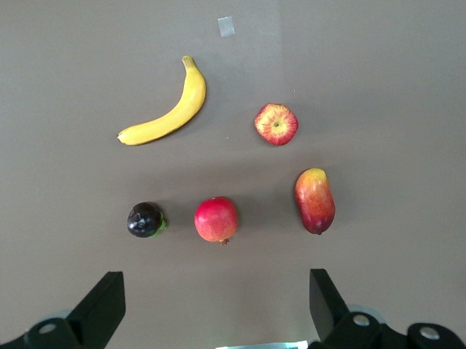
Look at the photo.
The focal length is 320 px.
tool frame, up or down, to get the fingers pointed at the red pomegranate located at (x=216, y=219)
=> Down.
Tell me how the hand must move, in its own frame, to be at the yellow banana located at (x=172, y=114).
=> Left 10.4 centimeters; up 10.3 centimeters; forward 38.0 centimeters.
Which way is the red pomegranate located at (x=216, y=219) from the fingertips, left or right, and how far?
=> Left 2.9 centimeters.
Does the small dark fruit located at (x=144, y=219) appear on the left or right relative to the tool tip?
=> Left.
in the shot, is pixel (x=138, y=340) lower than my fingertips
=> Yes.
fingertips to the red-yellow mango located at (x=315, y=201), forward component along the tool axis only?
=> 38.0 centimeters.
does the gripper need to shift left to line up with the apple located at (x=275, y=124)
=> No.
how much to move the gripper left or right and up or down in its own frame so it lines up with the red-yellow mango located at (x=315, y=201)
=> Right 14.3 centimeters; down 4.6 centimeters.
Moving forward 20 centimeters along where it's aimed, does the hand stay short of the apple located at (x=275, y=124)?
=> Yes.
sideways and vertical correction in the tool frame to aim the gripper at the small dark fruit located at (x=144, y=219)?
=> Left 15.7 centimeters; down 8.0 centimeters.
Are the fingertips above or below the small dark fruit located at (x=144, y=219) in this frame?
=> Below.
